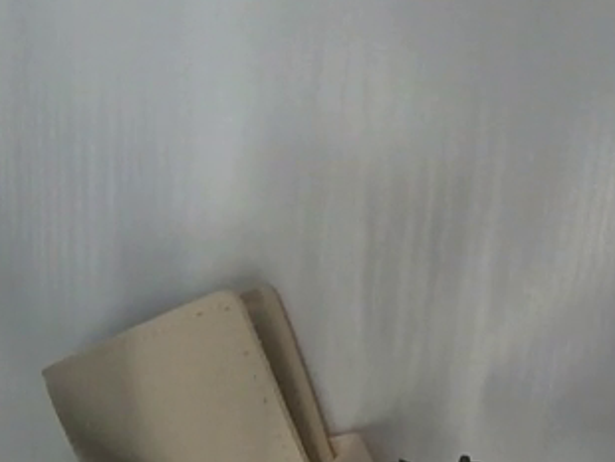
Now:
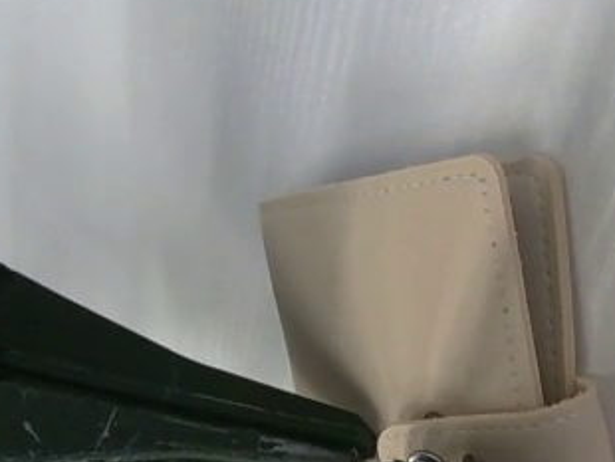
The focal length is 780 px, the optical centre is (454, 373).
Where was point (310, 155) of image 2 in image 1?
[82, 322]
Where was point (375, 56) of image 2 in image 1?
[120, 237]
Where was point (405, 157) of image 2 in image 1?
[161, 308]
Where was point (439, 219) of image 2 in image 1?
[195, 348]
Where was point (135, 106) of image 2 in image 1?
out of view
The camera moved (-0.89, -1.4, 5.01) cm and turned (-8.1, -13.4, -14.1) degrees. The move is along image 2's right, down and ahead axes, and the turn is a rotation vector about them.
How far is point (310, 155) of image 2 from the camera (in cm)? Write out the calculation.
Match in image 1: (82, 322)
Lens distortion: small
Corrected for the turn = (82, 322) rotated by (8.1, 13.4, 14.1) degrees = (314, 154)
Parallax in x = 314 - 310 = 4 px, too small to triangulate
Estimated depth ~ 18.3 cm
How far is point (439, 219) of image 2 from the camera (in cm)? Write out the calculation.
Match in image 1: (195, 348)
Lens distortion: small
Corrected for the turn = (195, 348) rotated by (8.1, 13.4, 14.1) degrees = (408, 202)
Parallax in x = 408 - 439 = -31 px
Pixels from centre = 408 - 454 = -46 px
Depth = (focal length * move right - pixels from centre * move ahead) / parallax = (780 * (-0.89) - (-46) * 5.01) / (-31) = (-694.2 - (-230.46)) / (-31) = -463.74 / (-31) = 15.0 cm
